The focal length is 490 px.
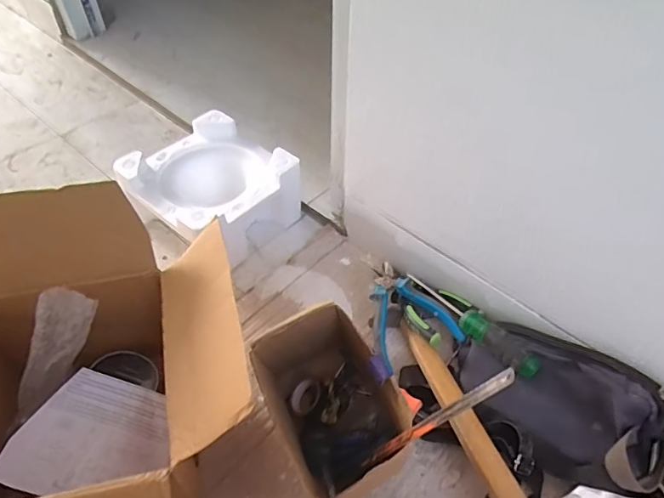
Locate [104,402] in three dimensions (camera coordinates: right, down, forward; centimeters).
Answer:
(-24.9, 16.8, 54.2)

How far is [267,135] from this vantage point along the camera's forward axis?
910 mm

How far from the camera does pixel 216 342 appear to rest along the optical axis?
1.373 ft

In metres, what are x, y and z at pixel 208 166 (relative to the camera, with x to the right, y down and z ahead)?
(-0.189, -0.127, 0.755)

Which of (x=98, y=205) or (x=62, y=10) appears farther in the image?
(x=62, y=10)

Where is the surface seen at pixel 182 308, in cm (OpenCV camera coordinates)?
(-14.2, 5.7, 47.1)

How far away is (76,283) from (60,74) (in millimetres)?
793

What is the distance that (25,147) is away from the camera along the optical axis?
3.067 feet

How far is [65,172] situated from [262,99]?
39.9 cm

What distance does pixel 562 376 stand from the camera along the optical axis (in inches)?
22.16

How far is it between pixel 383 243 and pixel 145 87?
641mm

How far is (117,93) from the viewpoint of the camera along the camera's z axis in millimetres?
1040

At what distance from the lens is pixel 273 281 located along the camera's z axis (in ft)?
2.411

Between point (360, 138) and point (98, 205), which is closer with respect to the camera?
point (98, 205)

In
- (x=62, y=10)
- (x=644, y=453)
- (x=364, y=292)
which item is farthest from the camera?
(x=62, y=10)

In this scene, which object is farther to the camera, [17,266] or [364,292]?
[364,292]

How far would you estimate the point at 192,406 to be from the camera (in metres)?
0.416

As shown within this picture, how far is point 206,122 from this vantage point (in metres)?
0.787

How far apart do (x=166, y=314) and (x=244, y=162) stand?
1.161 feet

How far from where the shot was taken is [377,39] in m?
0.551

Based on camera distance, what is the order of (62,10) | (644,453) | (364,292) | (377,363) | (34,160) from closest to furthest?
(377,363), (644,453), (364,292), (34,160), (62,10)

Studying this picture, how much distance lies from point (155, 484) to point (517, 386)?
15.92 inches

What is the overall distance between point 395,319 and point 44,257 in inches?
16.67
